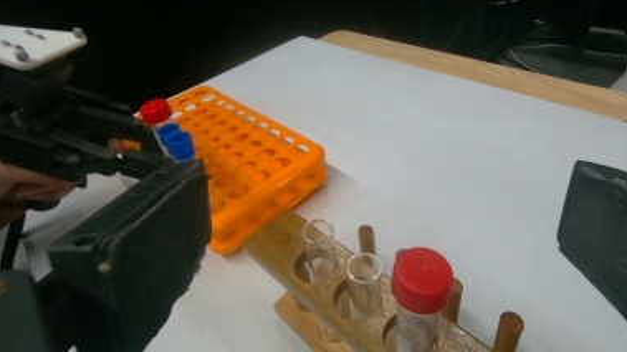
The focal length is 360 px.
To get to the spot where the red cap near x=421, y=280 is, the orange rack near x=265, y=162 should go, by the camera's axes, 97 mm to the right, 35 mm down and 203 mm back.
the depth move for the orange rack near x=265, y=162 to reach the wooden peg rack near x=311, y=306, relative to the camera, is closer
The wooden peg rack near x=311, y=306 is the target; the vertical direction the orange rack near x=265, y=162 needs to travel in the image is down.
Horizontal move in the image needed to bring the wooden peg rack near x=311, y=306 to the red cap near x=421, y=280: right.
